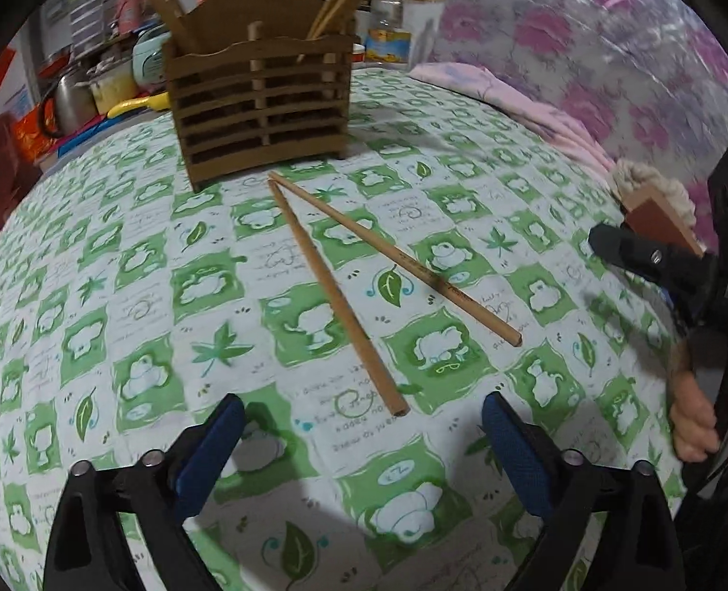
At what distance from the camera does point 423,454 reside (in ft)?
0.354

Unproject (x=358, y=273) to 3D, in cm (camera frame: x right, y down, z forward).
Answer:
(-0.3, -1.2, 16.7)

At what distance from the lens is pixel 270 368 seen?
0.418 feet

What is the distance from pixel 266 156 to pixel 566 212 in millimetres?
283

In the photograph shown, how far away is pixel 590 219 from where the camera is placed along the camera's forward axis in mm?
239

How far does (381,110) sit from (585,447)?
1.366 feet

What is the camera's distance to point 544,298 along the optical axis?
168mm

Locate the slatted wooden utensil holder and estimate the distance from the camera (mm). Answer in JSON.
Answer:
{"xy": [261, 104], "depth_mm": 186}

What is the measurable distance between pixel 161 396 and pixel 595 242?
228 millimetres

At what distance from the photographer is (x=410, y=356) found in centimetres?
13.7

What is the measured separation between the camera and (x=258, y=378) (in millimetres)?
124

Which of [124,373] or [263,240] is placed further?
[263,240]

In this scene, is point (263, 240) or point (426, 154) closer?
point (263, 240)

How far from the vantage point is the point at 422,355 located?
13.8cm

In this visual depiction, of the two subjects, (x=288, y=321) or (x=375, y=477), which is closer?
(x=375, y=477)

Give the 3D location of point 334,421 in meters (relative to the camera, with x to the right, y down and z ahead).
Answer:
(-0.012, 0.052, 0.115)

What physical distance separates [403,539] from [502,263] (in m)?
0.169

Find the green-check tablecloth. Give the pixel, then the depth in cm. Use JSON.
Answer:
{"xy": [135, 283], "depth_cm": 14.9}

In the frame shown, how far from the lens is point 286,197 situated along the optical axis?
0.208m
